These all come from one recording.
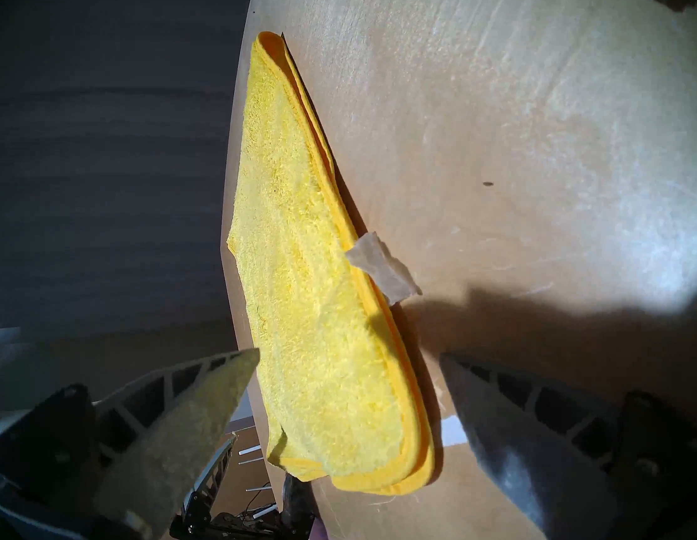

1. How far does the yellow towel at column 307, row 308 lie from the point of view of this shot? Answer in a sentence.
Seen from the camera, the yellow towel at column 307, row 308 lies at a depth of 206 mm.
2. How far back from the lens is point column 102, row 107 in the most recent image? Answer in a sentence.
From the lens, point column 102, row 107 in the most recent image is about 805 mm away.
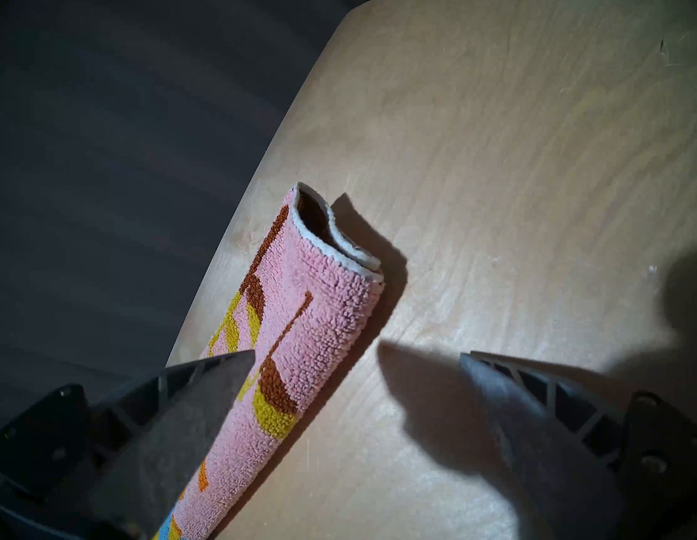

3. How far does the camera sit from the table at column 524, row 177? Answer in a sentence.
The depth of the table at column 524, row 177 is 129 mm.
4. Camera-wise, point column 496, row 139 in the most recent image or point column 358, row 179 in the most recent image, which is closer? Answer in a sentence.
Point column 496, row 139 in the most recent image and point column 358, row 179 in the most recent image differ in depth, and the closer of them is point column 496, row 139 in the most recent image.
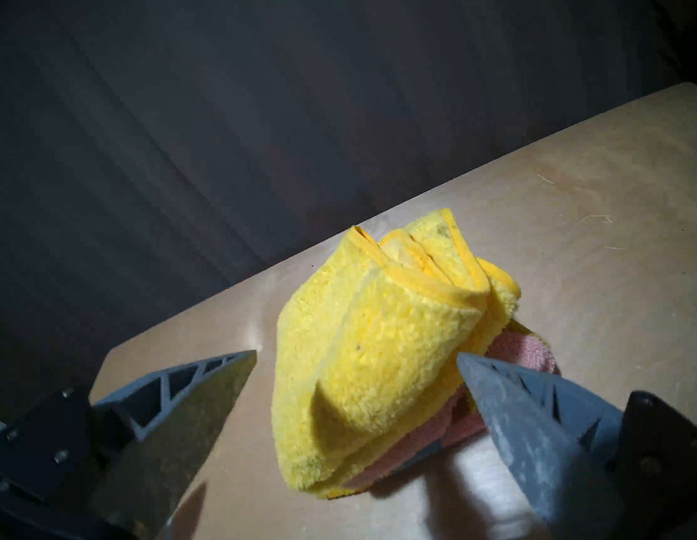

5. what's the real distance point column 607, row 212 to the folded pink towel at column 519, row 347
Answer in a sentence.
As the crow flies, point column 607, row 212 to the folded pink towel at column 519, row 347 is 199 mm.
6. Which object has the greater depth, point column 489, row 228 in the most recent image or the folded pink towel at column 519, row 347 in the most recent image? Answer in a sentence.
Between point column 489, row 228 in the most recent image and the folded pink towel at column 519, row 347 in the most recent image, the more distant from the lens is point column 489, row 228 in the most recent image.
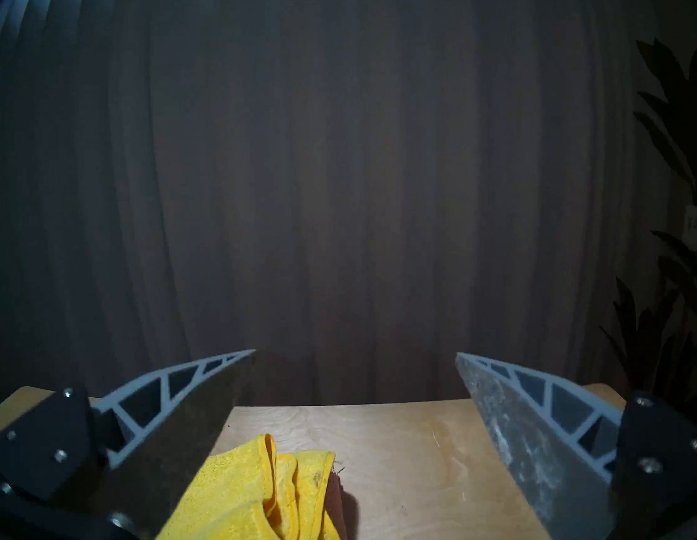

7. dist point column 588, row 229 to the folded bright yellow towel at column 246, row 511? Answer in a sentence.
The real-world distance between point column 588, row 229 and the folded bright yellow towel at column 246, row 511 is approximately 1157 mm.
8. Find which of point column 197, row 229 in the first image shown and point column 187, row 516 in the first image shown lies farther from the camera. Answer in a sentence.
For point column 197, row 229 in the first image shown versus point column 187, row 516 in the first image shown, the deeper object is point column 197, row 229 in the first image shown.
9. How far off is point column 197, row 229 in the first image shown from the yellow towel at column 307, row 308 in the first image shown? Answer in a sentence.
The straight-line distance between the yellow towel at column 307, row 308 in the first image shown and point column 197, row 229 in the first image shown is 1404 mm.
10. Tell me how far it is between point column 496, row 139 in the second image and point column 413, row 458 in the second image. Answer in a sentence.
From point column 496, row 139 in the second image to point column 413, row 458 in the second image it is 153 mm.
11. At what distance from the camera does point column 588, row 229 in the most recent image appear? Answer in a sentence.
The picture puts point column 588, row 229 in the most recent image at a depth of 903 mm.
